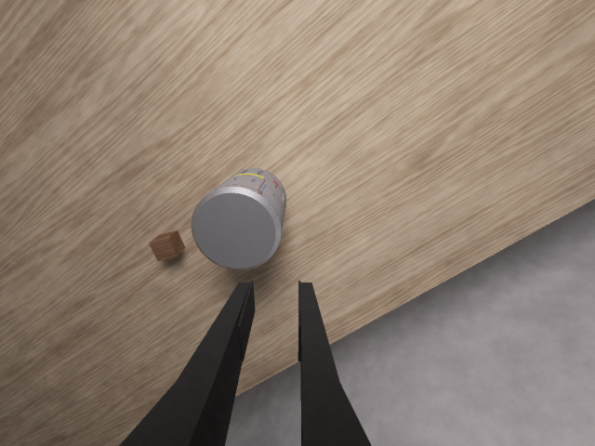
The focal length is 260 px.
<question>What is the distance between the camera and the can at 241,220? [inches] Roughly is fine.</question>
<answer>About 8 in</answer>
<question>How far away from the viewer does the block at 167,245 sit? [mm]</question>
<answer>About 312 mm</answer>
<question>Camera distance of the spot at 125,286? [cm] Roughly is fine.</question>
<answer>About 36 cm</answer>
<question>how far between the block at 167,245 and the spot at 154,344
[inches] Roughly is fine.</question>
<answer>About 7 in</answer>
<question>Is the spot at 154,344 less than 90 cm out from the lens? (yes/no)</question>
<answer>Yes</answer>
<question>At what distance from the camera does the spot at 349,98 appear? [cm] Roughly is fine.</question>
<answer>About 28 cm</answer>
